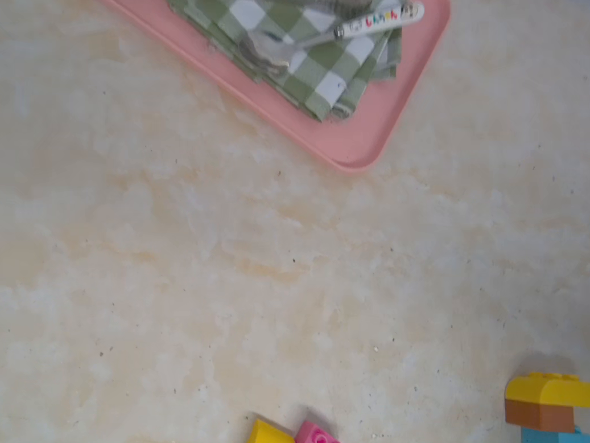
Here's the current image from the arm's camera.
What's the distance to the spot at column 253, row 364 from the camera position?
283 mm.

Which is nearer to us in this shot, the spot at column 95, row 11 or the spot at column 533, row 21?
The spot at column 95, row 11.

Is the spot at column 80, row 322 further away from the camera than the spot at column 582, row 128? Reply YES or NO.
NO.

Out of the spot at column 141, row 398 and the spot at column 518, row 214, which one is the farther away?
The spot at column 518, row 214.

